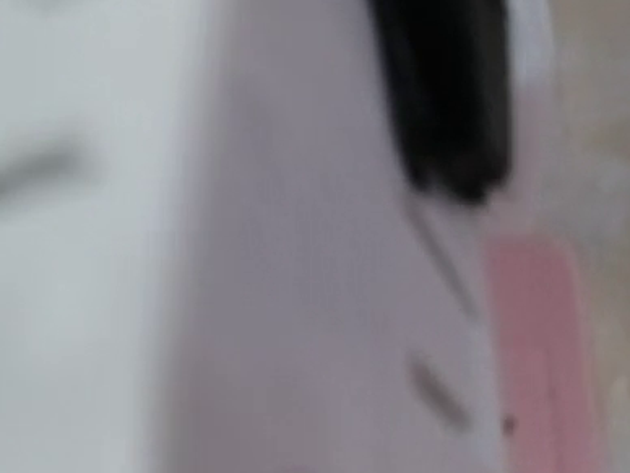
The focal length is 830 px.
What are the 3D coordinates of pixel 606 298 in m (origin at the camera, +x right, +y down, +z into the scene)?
(0.067, 0.014, 0.184)

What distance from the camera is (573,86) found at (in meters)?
0.216

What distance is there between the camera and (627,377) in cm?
17.3

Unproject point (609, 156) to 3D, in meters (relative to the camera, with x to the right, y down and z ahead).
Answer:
(0.075, -0.020, 0.203)

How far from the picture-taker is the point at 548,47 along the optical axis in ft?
0.740

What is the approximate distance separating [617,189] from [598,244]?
1.7 centimetres

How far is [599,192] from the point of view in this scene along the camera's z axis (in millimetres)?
198

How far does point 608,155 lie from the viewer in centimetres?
20.4

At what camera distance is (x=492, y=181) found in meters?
0.062

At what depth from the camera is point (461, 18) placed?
56 millimetres

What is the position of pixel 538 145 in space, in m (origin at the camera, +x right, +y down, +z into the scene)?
(0.057, -0.024, 0.209)

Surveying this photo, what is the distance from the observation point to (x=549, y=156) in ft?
0.676

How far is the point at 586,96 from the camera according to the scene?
8.43 inches
